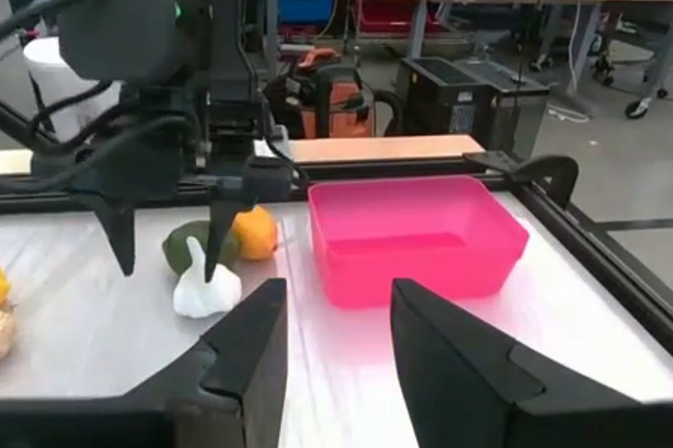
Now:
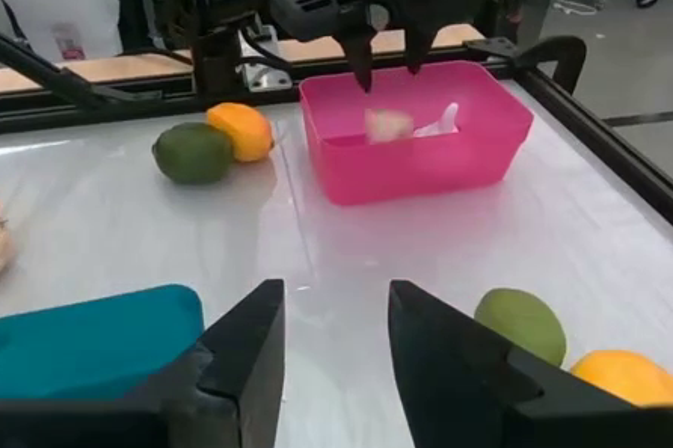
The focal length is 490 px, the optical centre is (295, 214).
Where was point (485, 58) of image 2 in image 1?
[483, 170]
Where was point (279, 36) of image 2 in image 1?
[291, 136]
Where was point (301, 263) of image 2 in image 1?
[299, 369]
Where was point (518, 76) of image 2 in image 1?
[514, 189]
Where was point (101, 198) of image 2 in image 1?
[110, 286]
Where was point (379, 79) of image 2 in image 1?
[383, 188]
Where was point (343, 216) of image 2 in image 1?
[343, 320]
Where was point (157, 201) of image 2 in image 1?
[163, 292]
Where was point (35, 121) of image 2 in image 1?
[53, 204]
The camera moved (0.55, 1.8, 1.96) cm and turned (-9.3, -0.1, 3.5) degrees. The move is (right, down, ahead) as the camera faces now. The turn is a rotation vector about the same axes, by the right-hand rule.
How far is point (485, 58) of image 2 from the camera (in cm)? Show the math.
Same point in image 1: (483, 170)
Lens distortion: small
Corrected for the turn = (483, 170) rotated by (9.3, 0.1, -3.5) degrees = (484, 76)
Shift in y = 76 − 58 = 18 px
Pixels from centre = 76 − 214 = -138 px
Depth = (focal length × move down − pixels from centre × move ahead) / shift = (490 × 1.8 − (-138) × 1.96) / 18 = (882 − (-270.48)) / 18 = 1152.48 / 18 = 64.0 cm
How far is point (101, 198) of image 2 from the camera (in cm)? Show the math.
Same point in image 1: (110, 286)
Lens distortion: small
Corrected for the turn = (110, 286) rotated by (9.3, 0.1, -3.5) degrees = (116, 217)
Shift in y = 217 − 198 = 19 px
Pixels from centre = 217 − 214 = 3 px
Depth = (focal length × move down − pixels from centre × move ahead) / shift = (490 × 1.8 − 3 × 1.96) / 19 = (882 − 5.88) / 19 = 876.12 / 19 = 46.1 cm
